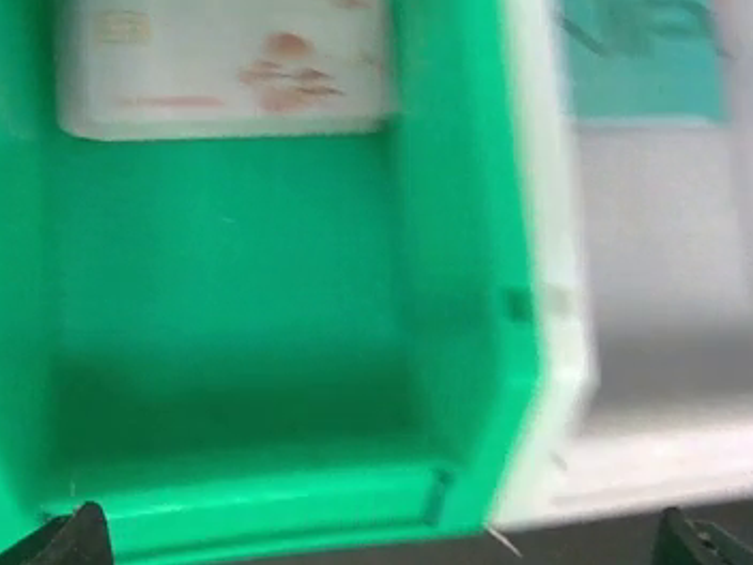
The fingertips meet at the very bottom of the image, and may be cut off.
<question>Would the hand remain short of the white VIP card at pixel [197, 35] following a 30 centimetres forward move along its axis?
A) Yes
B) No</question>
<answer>B</answer>
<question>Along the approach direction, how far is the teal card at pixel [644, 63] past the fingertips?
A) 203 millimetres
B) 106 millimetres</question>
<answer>A</answer>
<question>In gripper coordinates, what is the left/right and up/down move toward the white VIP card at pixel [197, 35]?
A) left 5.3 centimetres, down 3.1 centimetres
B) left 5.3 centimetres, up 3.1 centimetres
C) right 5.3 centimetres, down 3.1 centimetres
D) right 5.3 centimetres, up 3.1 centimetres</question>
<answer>B</answer>
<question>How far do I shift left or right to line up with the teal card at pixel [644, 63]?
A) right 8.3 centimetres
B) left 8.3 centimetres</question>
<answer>A</answer>
